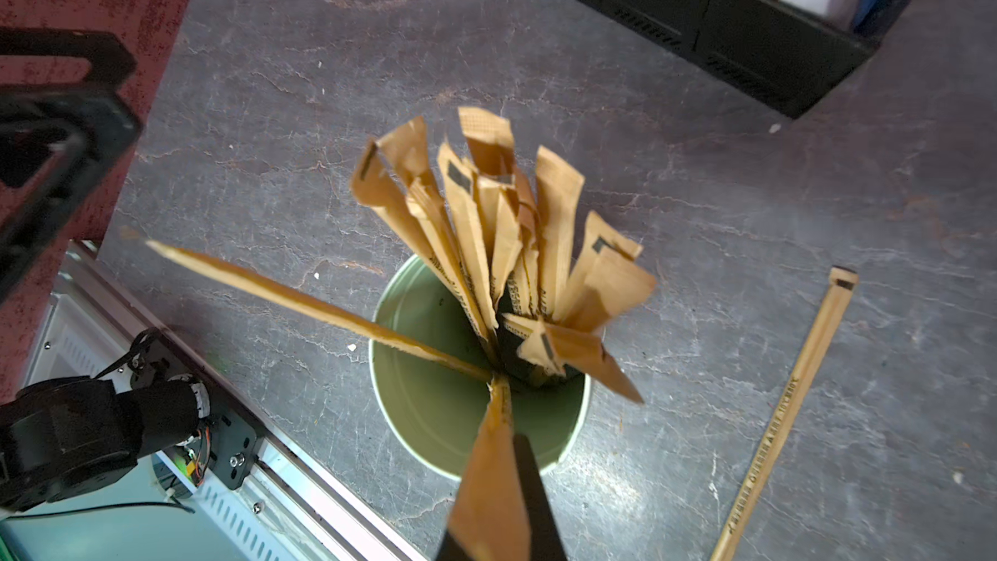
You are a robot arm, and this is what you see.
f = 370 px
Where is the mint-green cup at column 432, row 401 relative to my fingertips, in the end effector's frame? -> 41 mm to the left / 73 mm down / 84 mm forward.
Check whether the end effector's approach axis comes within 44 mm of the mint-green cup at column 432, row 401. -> No.
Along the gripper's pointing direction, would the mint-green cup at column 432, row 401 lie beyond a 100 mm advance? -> No.
